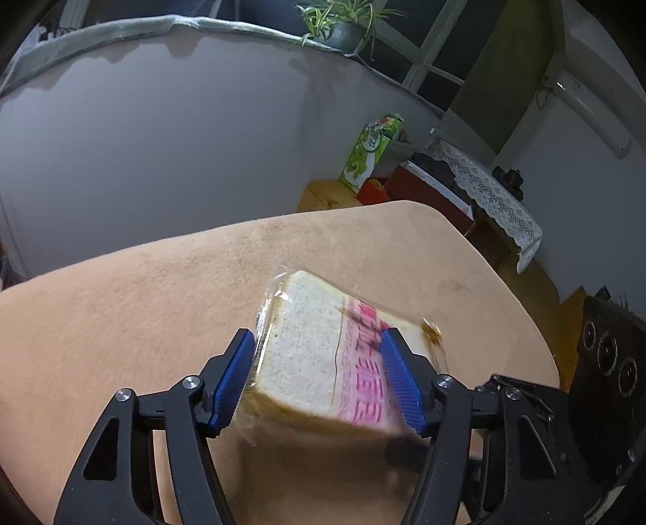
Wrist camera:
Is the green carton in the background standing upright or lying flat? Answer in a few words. Standing upright
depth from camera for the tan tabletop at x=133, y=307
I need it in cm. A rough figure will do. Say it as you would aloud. Twelve centimetres
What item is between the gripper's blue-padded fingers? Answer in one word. Bread
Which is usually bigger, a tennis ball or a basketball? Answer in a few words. A basketball
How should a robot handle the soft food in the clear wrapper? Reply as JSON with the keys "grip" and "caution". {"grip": "gentle, from opposite sides", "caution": "avoid squashing the food or tearing the wrapper"}
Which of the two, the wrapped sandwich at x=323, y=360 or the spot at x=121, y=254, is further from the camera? The spot at x=121, y=254
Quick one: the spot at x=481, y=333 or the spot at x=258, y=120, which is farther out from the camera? The spot at x=258, y=120
